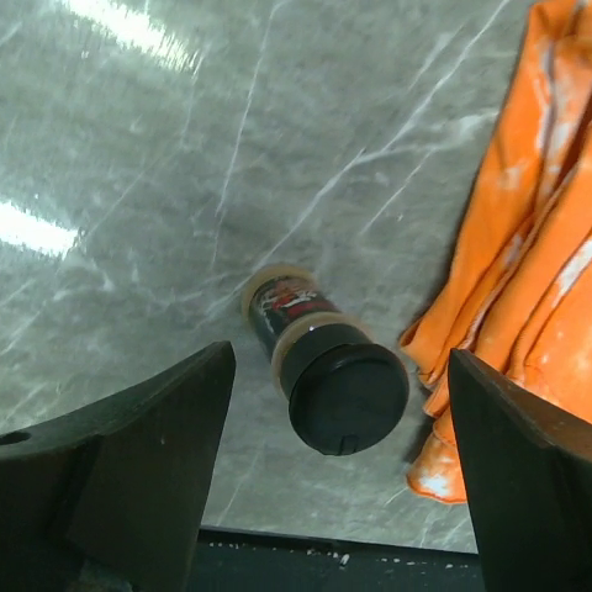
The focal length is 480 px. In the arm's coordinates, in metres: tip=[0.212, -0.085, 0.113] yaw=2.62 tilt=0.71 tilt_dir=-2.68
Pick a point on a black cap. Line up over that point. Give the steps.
Black cap: pixel (337, 392)
Going straight down, the gripper lands at: (336, 352)
Error right in the image ≈ -0.002 m
Error up in the image ≈ -0.012 m
Image right, in the arm's axes = (cos(yaw), sin(yaw)) = (cos(2.62), sin(2.62)) = (-0.867, 0.498)
Image up, in the arm's axes = (-sin(yaw), cos(yaw)) = (-0.498, -0.867)
Move = error right × image right + error up × image up = -0.002 × (-0.867, 0.498) + (-0.012) × (-0.498, -0.867) = (0.008, 0.009) m
Goal = tip + move = (0.212, -0.085) + (0.008, 0.009) = (0.220, -0.076) m
Distance to move = √(0.008² + 0.009²) = 0.012 m
Lined up to begin with (within 0.02 m)? 0.012 < 0.02, so yes
